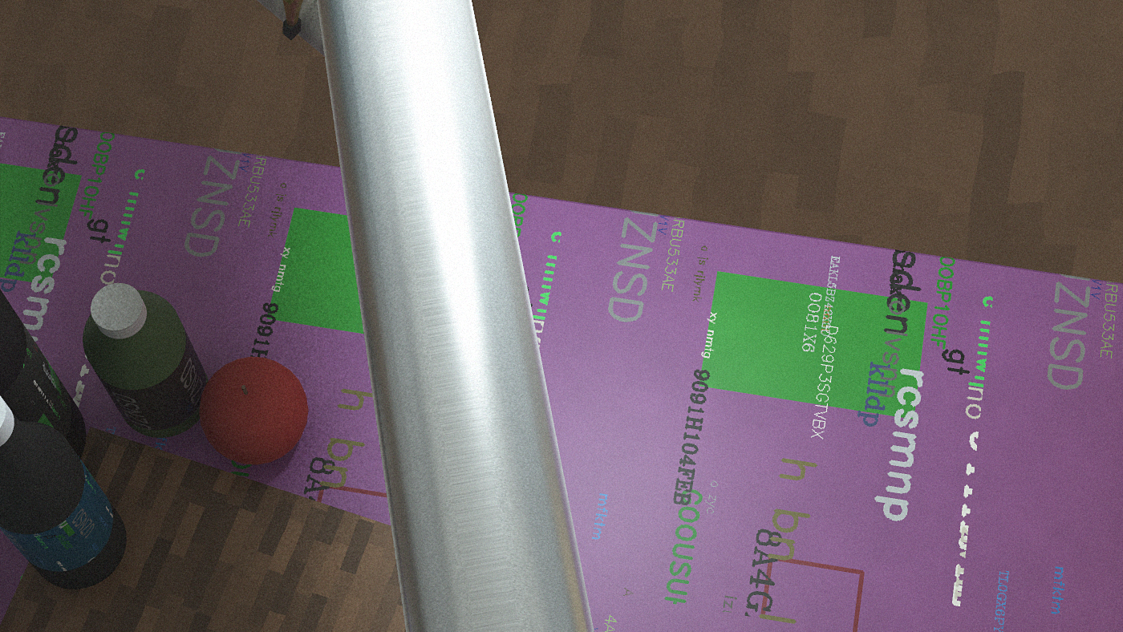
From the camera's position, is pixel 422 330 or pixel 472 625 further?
pixel 422 330

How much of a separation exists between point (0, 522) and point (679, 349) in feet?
1.437

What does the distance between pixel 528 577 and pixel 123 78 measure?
160.1 centimetres

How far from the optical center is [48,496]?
118.5 centimetres

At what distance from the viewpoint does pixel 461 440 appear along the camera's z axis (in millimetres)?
833

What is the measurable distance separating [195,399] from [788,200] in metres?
1.015

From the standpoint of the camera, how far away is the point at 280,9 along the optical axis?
52.12 inches

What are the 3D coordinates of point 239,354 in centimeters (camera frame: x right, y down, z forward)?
(-20.8, 2.5, 137.7)

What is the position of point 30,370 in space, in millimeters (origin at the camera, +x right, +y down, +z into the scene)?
(-306, 31, 1227)

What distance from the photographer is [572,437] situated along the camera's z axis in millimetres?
1350

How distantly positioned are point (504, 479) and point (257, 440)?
1.650 ft

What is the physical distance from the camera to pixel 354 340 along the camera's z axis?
137.9 cm

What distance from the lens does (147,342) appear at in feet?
4.112

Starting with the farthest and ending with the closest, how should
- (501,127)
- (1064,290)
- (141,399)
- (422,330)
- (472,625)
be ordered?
(501,127), (1064,290), (141,399), (422,330), (472,625)

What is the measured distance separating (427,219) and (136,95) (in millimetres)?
1463

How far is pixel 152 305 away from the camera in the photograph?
1263 millimetres

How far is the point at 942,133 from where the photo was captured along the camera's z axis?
2247 millimetres

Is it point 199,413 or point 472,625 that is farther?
point 199,413

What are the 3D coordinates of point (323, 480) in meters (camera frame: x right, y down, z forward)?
(-0.150, 0.103, 1.342)

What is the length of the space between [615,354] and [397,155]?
48.1 cm

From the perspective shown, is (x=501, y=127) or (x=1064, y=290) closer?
(x=1064, y=290)

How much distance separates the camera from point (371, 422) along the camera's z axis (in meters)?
1.356

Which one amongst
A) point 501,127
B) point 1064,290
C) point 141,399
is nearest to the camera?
point 141,399
